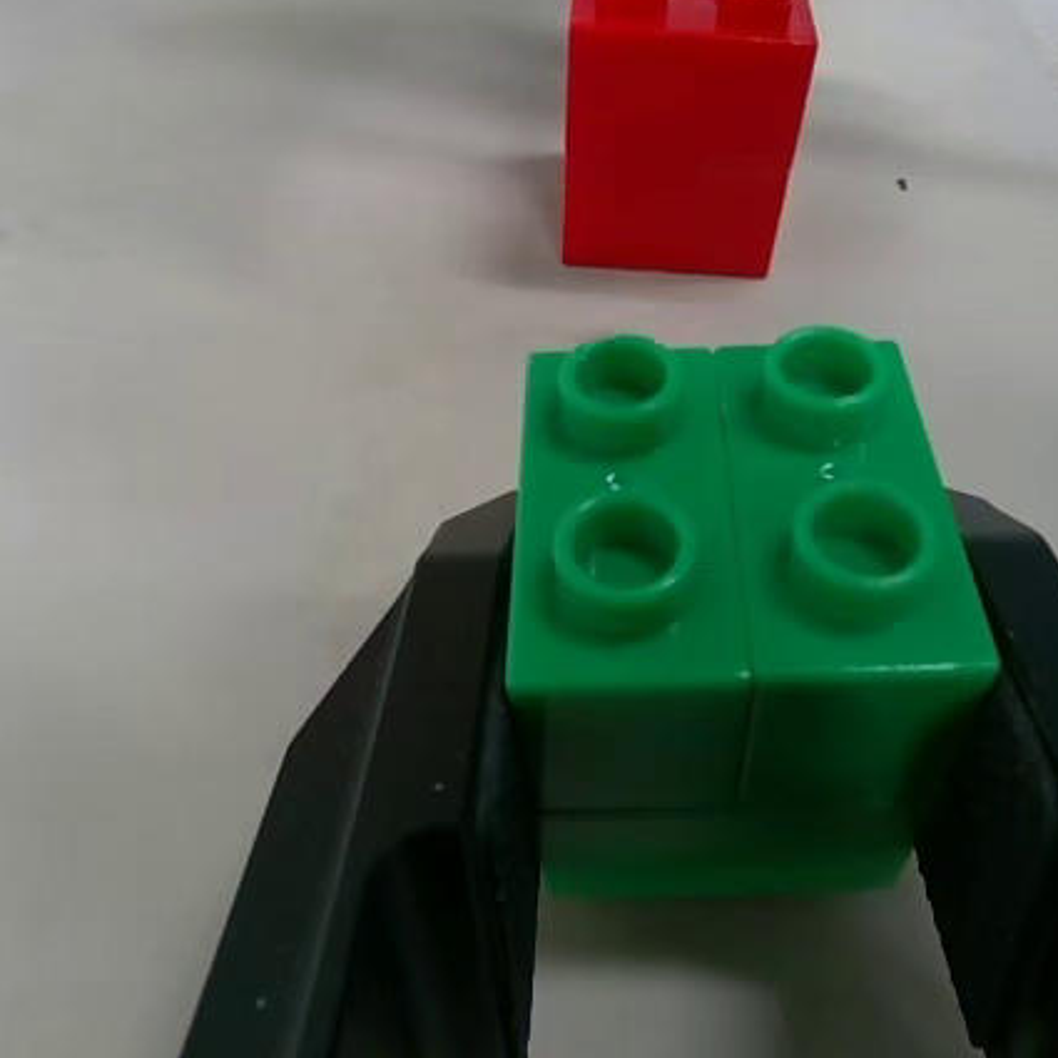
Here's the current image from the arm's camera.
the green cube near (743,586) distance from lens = 6.9 cm
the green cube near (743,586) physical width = 3.3 cm
